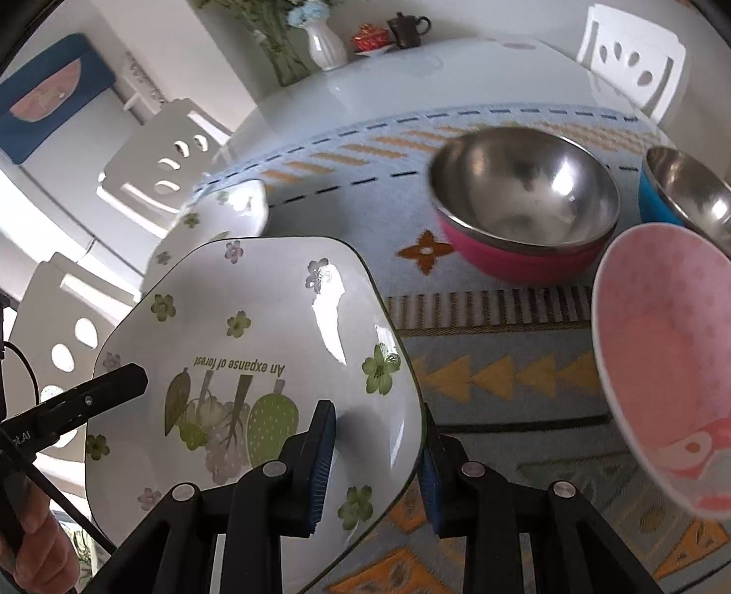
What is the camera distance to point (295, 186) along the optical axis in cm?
33.0

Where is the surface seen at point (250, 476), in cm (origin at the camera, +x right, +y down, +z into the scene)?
(-3.1, 4.7, 6.7)

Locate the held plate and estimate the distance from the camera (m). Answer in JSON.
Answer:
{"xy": [266, 329], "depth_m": 0.159}

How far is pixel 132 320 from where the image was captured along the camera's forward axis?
157 millimetres

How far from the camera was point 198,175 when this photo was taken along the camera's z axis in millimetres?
578

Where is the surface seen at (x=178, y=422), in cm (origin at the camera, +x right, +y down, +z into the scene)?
(-10.9, 6.9, 14.2)

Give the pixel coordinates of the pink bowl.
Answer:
(673, 368)

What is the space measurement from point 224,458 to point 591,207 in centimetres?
24.4

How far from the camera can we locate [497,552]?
42mm

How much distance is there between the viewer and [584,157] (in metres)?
0.144

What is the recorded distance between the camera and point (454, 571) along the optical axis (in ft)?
0.344

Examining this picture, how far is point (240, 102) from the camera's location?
67.0cm

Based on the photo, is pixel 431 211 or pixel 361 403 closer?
pixel 361 403

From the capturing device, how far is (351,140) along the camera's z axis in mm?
353

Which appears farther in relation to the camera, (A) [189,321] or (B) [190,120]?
(B) [190,120]

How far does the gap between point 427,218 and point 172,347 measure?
0.208m

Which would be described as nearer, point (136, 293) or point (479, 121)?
point (479, 121)

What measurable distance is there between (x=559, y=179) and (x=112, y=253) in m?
0.617

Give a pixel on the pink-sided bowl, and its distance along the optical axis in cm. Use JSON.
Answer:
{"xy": [524, 215], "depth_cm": 17.9}

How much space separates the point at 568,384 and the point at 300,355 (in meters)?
0.147
